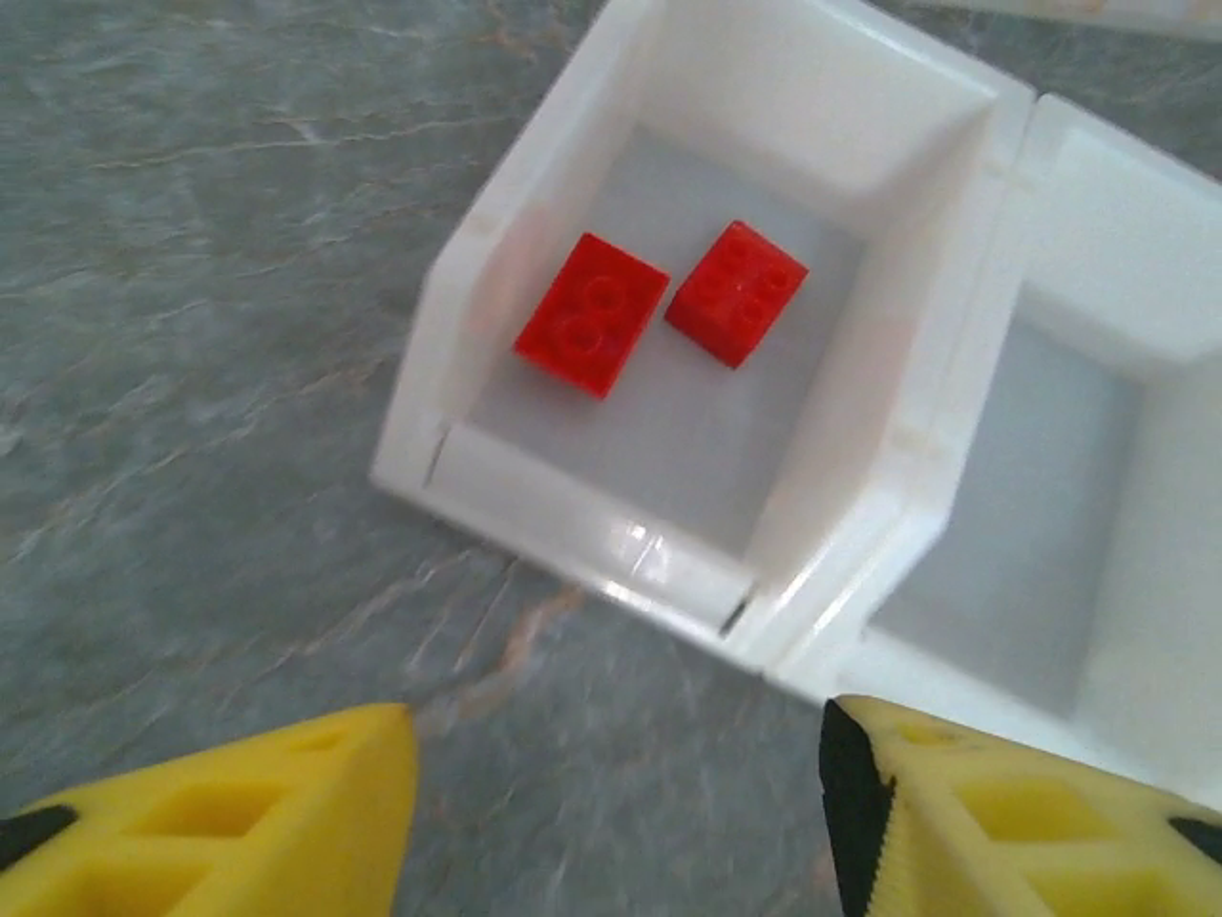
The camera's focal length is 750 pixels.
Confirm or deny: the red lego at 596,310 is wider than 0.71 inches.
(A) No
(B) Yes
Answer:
B
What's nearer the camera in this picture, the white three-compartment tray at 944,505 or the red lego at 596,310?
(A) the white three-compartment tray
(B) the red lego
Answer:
A
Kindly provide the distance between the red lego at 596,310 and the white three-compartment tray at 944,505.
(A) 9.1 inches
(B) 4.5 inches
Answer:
B
